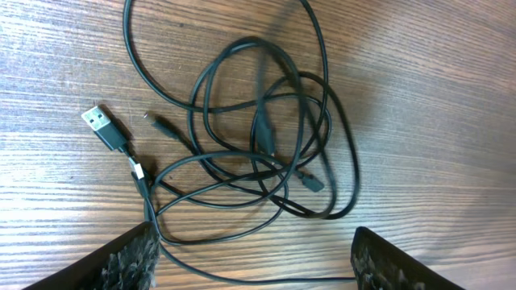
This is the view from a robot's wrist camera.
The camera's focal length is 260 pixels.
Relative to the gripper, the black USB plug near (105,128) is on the left.
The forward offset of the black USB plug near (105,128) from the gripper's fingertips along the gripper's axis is 8.7 cm.
